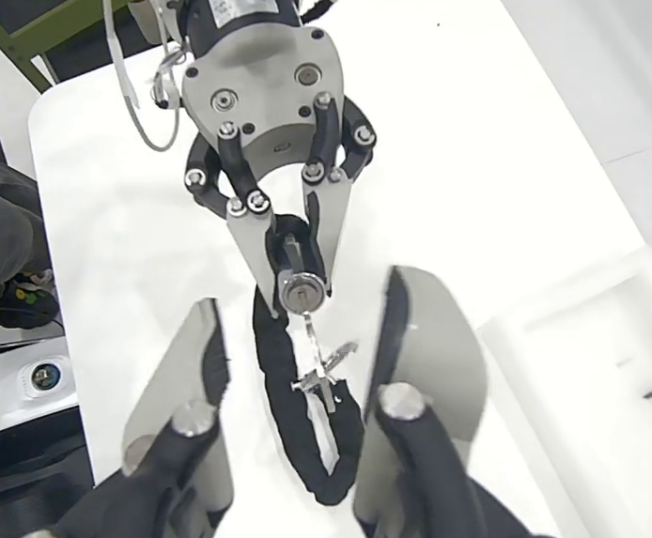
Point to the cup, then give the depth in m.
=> Not in the image.
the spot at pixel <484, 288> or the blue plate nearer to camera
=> Not in frame.
